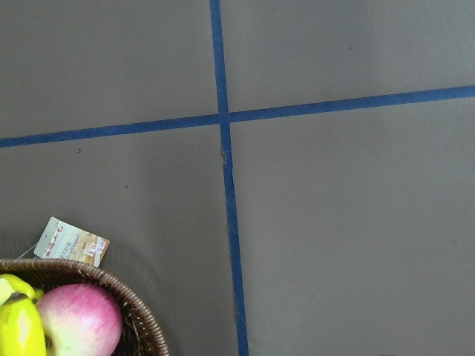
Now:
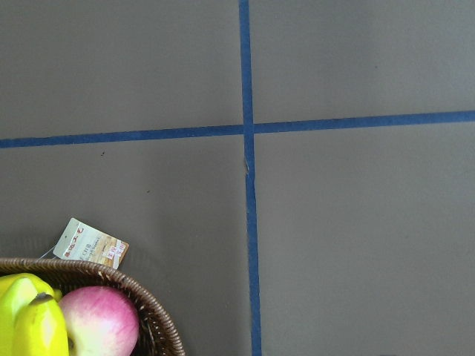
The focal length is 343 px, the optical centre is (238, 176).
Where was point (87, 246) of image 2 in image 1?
[68, 244]
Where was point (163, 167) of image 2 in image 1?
[140, 161]
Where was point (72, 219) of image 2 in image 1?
[52, 218]
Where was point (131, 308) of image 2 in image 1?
[112, 304]
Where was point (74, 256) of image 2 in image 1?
[54, 255]
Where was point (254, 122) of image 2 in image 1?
[230, 110]
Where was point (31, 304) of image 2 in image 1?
[5, 303]
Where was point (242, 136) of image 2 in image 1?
[218, 125]
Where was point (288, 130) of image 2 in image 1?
[264, 118]
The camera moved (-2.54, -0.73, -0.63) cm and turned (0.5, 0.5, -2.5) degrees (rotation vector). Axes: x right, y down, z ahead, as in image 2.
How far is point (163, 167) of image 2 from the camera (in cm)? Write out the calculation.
In image 1: (140, 161)
Lens distortion: small
With the camera's turn undone = (140, 161) rotated by (-0.5, -0.5, 2.5) degrees = (137, 160)
Disparity in x = 137 - 163 = -26 px
Pixels from centre = 137 - 238 = -101 px
Depth = (focal length * move right - pixels from centre * move ahead) / disparity = (343 * (-2.54) - (-101) * (-0.63)) / (-26) = (-871.22 - 63.63) / (-26) = -934.85 / (-26) = 36.0 cm
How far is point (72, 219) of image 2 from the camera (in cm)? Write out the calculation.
In image 1: (52, 218)
Lens distortion: small
With the camera's turn undone = (52, 218) rotated by (-0.5, -0.5, 2.5) degrees = (46, 213)
Disparity in x = 46 - 72 = -26 px
Pixels from centre = 46 - 238 = -192 px
Depth = (focal length * move right - pixels from centre * move ahead) / disparity = (343 * (-2.54) - (-192) * (-0.63)) / (-26) = (-871.22 - 120.96) / (-26) = -992.18 / (-26) = 38.2 cm
